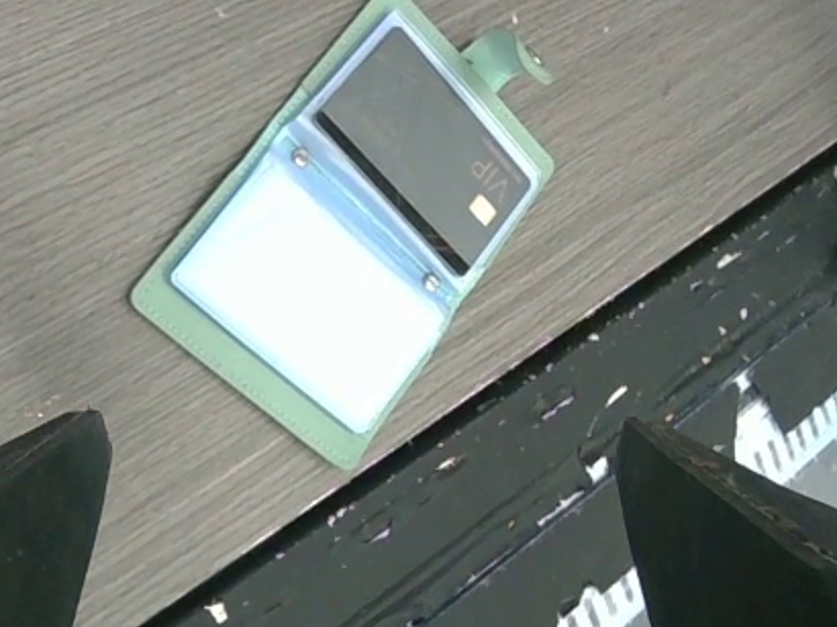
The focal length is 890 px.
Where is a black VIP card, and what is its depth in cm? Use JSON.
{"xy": [421, 146], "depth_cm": 33.7}
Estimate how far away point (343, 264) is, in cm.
32.5
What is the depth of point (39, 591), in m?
0.119
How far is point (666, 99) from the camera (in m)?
0.405
